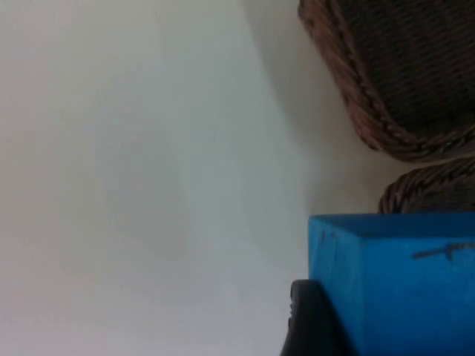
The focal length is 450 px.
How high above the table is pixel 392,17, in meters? 0.019m.
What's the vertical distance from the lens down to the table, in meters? 0.308m.
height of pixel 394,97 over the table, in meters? 0.020m.
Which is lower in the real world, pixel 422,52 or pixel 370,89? Pixel 422,52.
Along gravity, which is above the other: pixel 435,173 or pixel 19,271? Pixel 435,173.
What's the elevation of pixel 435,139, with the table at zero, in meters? 0.074m.
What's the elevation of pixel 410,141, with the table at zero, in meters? 0.074m.
